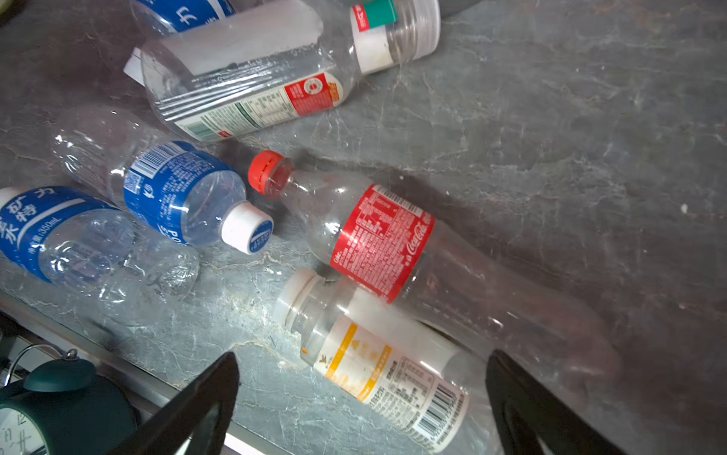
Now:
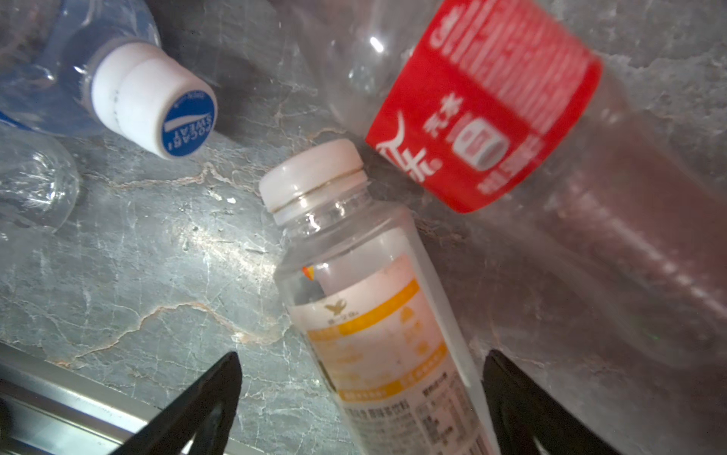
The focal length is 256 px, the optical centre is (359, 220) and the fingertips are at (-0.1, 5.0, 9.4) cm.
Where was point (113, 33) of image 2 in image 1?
[234, 200]
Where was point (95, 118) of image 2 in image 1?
[219, 238]
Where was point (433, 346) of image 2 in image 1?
[380, 351]
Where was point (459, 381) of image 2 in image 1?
[409, 361]
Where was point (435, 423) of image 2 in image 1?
[403, 391]
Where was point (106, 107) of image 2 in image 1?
[227, 234]
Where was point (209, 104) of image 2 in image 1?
[270, 225]
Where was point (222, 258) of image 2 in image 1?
[273, 310]
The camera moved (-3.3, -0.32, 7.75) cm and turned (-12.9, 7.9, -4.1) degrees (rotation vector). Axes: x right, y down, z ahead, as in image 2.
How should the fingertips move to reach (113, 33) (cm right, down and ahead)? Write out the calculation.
In image 1: (234, 200)
Lens distortion: small, but non-square pixels can throw off triangulation
Depth by eye ≈ 8.1 cm
Right of the camera ≈ -7.9 cm
Down from the camera ≈ -5.6 cm
Offset = (right, down, depth) − fingertips = (-7.9, -5.6, 8.1) − (-0.1, 5.0, 9.4) = (-7.8, -10.6, -1.3) cm
Between the fingers? no
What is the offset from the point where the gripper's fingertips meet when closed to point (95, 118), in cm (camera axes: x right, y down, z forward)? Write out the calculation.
In image 1: (219, 238)
Lens distortion: small
Corrected for the turn = (219, 238) rotated by (12.9, -7.9, 4.1) degrees = (168, 166)
Parallax in x = 168 − 95 = 73 px
Pixels from centre = 168 − 359 = -191 px
Depth = (focal length × move right − pixels from centre × move ahead) / parallax = (256 × (-3.3) − (-191) × 7.75) / 73 = (-844.8 − (-1480.25)) / 73 = 635.45 / 73 = 8.7 cm
Right of the camera ≈ -9.0 cm
Down from the camera ≈ -3.3 cm
Offset = (right, down, depth) − fingertips = (-9.0, -3.3, 8.7) − (-0.1, 5.0, 9.4) = (-8.9, -8.3, -0.7) cm
Between the fingers? no
